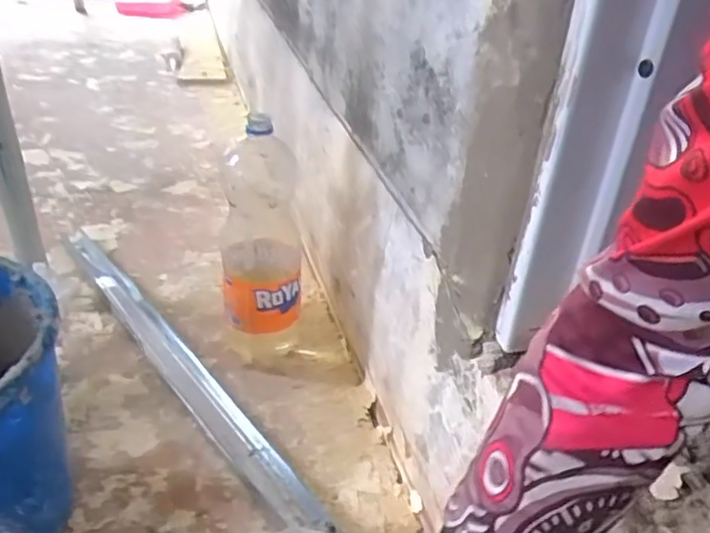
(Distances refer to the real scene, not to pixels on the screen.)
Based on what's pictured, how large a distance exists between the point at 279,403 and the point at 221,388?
0.081 m

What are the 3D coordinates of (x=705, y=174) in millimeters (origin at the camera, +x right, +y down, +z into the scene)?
(135, -36, 246)

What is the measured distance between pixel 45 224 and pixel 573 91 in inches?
40.01

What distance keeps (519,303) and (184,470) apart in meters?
0.456

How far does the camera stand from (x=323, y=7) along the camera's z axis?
0.922 m

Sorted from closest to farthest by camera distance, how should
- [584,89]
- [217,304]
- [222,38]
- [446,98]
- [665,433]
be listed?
[665,433], [584,89], [446,98], [217,304], [222,38]

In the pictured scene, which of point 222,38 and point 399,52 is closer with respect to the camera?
point 399,52

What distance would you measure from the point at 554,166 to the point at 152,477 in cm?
56.3

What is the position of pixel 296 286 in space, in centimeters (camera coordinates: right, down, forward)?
(-7.5, 2.6, 81.5)

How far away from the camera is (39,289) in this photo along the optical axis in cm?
59.3

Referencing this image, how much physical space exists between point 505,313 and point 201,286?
0.627m

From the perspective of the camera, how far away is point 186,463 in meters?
0.747

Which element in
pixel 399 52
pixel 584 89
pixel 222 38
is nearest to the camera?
pixel 584 89

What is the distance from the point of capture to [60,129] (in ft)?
5.001

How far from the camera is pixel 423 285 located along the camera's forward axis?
0.630 meters

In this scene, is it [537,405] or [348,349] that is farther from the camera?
[348,349]

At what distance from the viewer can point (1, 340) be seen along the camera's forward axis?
66.7 cm

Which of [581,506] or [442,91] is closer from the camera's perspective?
[581,506]

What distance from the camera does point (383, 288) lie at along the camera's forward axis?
0.744m

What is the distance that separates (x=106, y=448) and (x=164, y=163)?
2.547 feet

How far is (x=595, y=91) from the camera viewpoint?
407mm

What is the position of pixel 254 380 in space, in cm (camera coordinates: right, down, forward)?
(-13.6, 15.4, 85.8)

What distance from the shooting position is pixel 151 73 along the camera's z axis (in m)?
1.855
